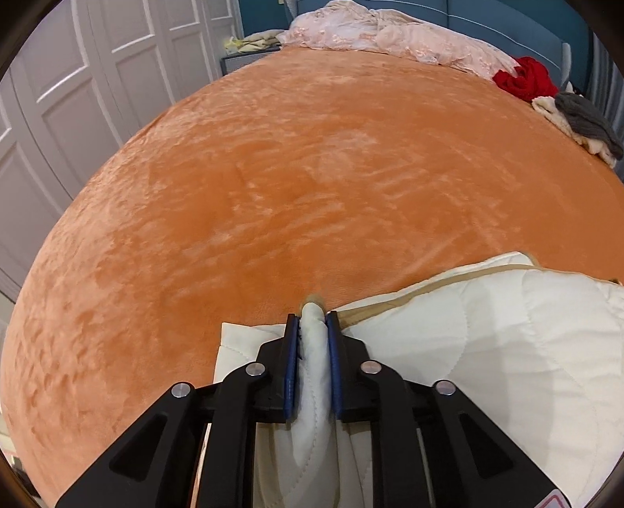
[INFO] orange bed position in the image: (311, 174)
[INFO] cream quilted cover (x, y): (489, 352)
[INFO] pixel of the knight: not found
